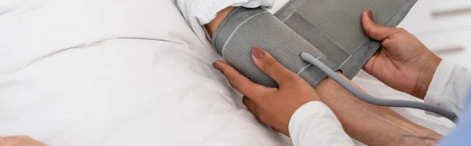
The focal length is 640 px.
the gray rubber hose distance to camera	102 centimetres.
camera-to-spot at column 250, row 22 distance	109 centimetres.
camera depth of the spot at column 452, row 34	139 centimetres.
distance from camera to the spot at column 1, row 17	103 centimetres.
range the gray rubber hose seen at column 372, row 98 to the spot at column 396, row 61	25 centimetres.
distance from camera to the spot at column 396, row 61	124 centimetres.
